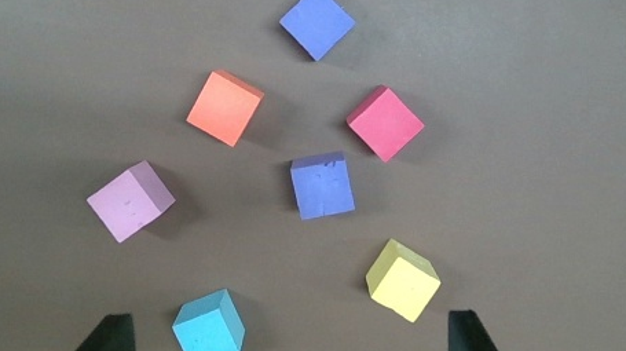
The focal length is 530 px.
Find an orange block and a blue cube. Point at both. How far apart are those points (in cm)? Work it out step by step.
Orange block: at (222, 112), depth ≈ 57.6 cm
Blue cube: at (322, 190), depth ≈ 59.1 cm
Gap across the image ≈ 13.9 cm
Depth gap = 59.1 - 57.6 = 1.5 cm
Distance = √(gap across the image² + depth gap²) = √(13.9² + 1.5²) = 14.0 cm
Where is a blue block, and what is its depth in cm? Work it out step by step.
Pixel: (317, 22)
Edge pixels: (297, 41), (337, 3)
Size in the image = √((337 - 297)² + (41 - 3)²) = 55 px
Actual size ≈ 5.8 cm
Depth = focal length · actual size / size in the image = 530 · 5.8 / 55 = 55.9 cm
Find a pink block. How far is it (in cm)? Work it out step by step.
Pixel: (136, 197)
Edge pixels: (104, 221), (160, 179)
Size in the image = √((160 - 104)² + (221 - 179)²) = 70 px
Actual size ≈ 7.6 cm
Depth = focal length · actual size / size in the image = 530 · 7.6 / 70 = 57.5 cm
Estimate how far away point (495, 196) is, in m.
0.654
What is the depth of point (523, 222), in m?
0.659
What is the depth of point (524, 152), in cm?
64.8
